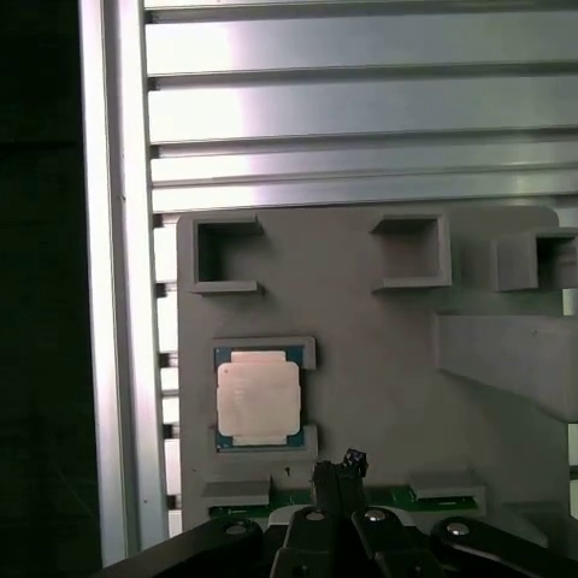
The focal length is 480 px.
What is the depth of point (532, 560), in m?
0.095
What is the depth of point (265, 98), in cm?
27.6
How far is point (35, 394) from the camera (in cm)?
107.5
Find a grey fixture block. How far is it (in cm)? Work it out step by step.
Position in the image: (564, 364)
Edges: (545, 412), (546, 317)
Apparent span = sqrt((546 - 545)**2 + (412 - 317)**2) = 95 px
True span ~ 2.8 cm
Distance from the camera = focal length * true span / apparent span = 480 * 2.8 / 95 = 14.1 cm
